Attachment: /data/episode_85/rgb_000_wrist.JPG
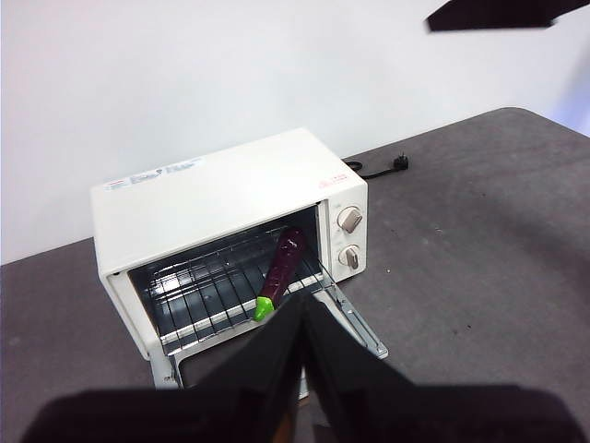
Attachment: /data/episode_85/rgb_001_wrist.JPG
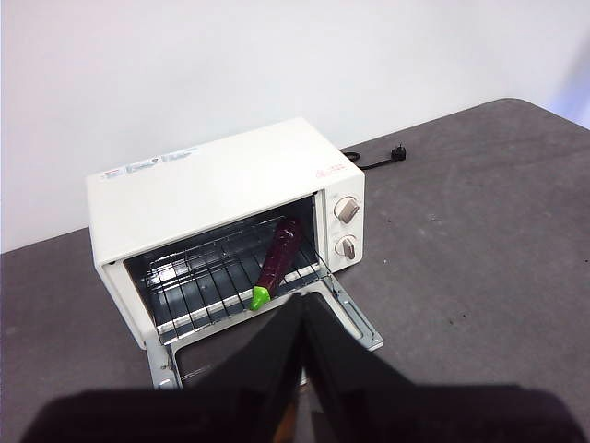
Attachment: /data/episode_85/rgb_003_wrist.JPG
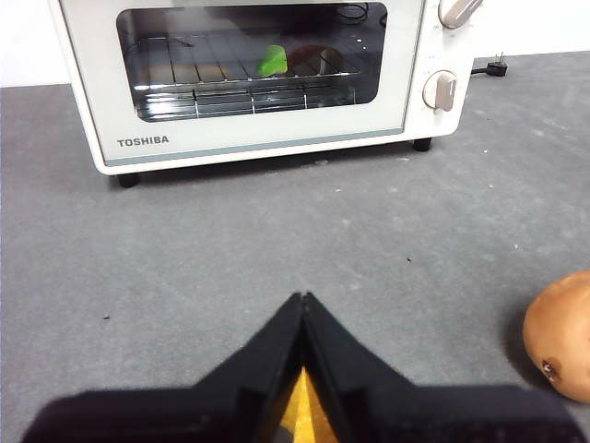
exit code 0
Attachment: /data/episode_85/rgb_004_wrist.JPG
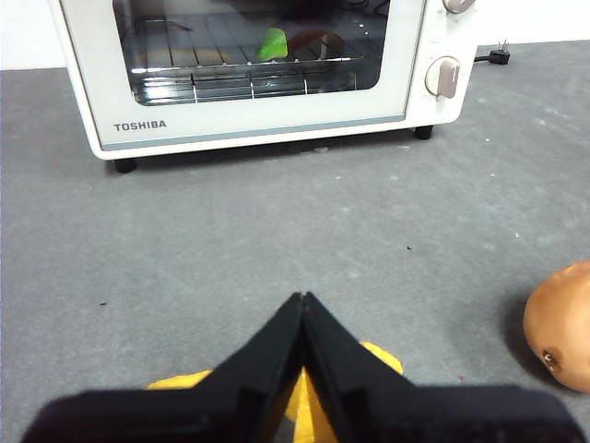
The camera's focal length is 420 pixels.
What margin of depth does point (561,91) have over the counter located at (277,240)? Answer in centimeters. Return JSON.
{"answer_cm": 28.9}
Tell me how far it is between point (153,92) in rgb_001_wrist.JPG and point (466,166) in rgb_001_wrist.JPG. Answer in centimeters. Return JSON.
{"answer_cm": 66.1}
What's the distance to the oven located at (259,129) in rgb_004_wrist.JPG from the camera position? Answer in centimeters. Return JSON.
{"answer_cm": 39.6}
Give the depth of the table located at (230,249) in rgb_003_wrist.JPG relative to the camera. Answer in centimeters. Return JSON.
{"answer_cm": 33.3}
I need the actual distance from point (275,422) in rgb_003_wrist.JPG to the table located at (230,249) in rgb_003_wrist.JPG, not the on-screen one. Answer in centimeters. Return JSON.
{"answer_cm": 25.7}
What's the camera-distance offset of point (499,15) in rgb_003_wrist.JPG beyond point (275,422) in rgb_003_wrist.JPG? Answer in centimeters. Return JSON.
{"answer_cm": 71.7}
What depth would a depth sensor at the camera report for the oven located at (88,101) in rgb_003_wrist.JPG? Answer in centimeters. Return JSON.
{"answer_cm": 33.4}
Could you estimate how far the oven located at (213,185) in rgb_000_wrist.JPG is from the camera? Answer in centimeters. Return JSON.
{"answer_cm": 60.0}
